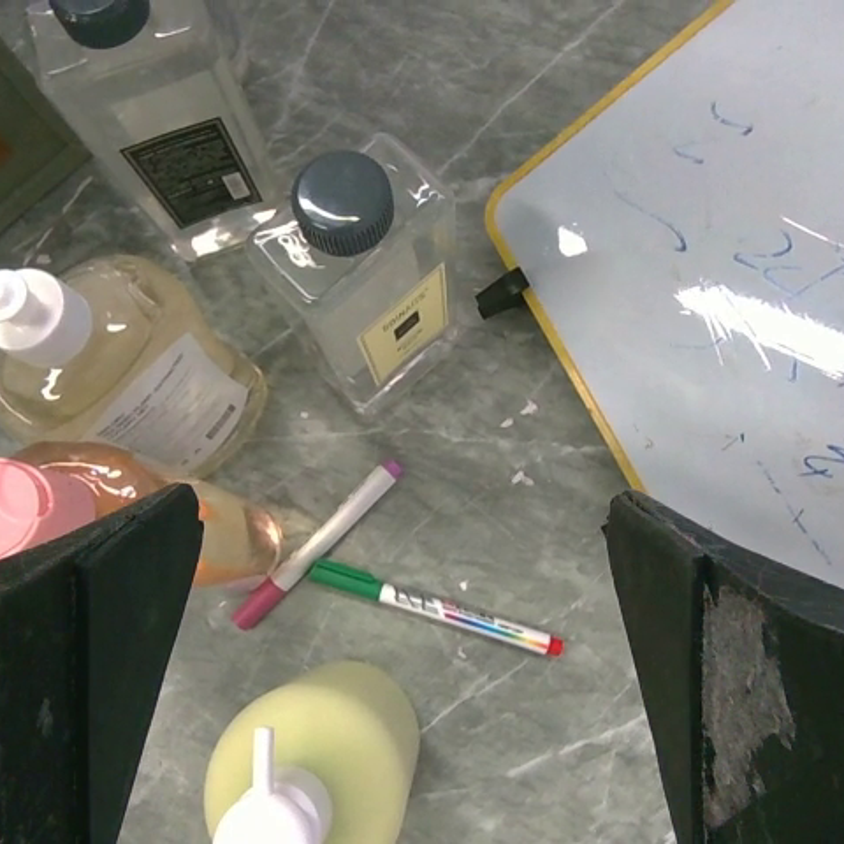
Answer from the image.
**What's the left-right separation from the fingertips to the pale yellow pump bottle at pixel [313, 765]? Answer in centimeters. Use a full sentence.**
For the fingers to line up with the pale yellow pump bottle at pixel [313, 765], the hand should shift 3.8 cm left.

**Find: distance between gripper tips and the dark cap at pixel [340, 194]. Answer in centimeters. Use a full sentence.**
Right now, the dark cap at pixel [340, 194] is 13.3 cm from the gripper tips.

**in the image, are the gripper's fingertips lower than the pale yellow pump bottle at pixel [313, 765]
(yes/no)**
No.

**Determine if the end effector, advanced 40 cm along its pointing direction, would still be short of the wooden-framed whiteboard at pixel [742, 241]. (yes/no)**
No

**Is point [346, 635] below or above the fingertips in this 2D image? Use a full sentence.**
In the 2D image, point [346, 635] is below the fingertips.

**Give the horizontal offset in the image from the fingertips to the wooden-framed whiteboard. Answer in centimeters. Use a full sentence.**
The TCP must translate sideways to align with the wooden-framed whiteboard, by 15.3 cm right.

